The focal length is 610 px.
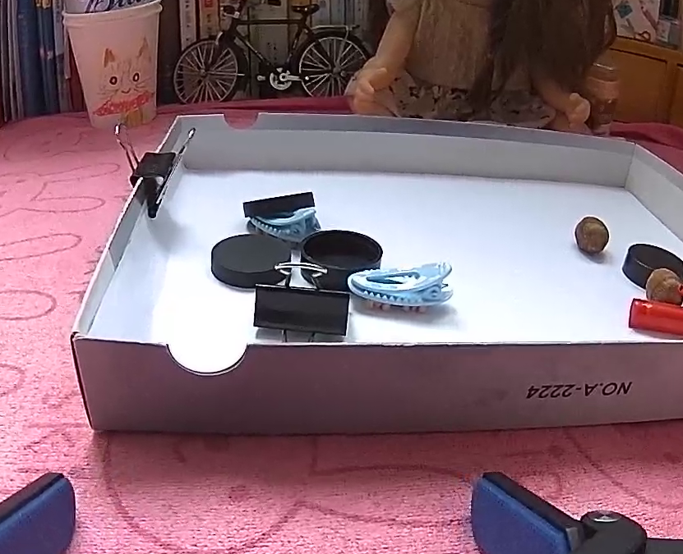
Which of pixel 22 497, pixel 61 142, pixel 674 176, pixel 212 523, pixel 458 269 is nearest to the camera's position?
pixel 22 497

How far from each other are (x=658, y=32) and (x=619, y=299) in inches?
15.89

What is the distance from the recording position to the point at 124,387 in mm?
155

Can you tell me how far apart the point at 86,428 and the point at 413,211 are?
0.203 meters

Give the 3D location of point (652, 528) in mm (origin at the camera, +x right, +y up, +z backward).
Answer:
(92, -69, -150)

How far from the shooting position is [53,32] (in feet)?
1.466

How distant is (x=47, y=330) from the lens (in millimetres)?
211

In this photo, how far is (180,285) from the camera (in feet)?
0.778

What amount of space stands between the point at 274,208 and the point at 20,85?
343mm

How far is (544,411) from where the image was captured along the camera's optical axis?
17.4 centimetres

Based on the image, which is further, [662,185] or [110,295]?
[662,185]

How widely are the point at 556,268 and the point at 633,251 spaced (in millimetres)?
45

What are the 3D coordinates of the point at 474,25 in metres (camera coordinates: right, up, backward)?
(0.101, 0.187, -0.421)

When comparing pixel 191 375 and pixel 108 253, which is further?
pixel 108 253

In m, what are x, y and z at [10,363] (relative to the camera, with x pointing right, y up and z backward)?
(-0.117, -0.029, -0.193)

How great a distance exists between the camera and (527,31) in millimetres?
403

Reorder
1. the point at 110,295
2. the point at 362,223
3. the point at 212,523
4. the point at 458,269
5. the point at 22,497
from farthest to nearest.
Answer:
the point at 362,223 > the point at 458,269 > the point at 110,295 > the point at 212,523 > the point at 22,497

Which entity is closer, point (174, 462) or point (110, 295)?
point (174, 462)

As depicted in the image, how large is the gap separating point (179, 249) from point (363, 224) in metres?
0.091

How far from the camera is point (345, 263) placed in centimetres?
24.4

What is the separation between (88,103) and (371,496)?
40.1 centimetres

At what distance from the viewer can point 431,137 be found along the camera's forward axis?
36.3 centimetres

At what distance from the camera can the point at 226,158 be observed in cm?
35.2
